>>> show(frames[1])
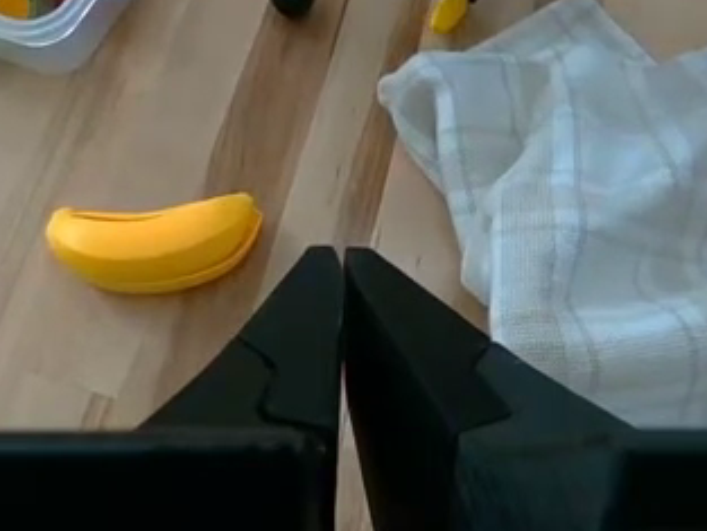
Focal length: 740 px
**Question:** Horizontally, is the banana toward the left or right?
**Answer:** left

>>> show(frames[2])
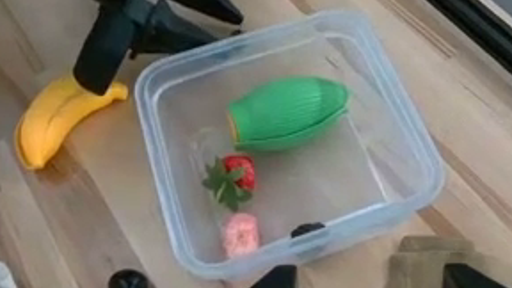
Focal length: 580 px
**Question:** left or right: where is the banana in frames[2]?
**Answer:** left

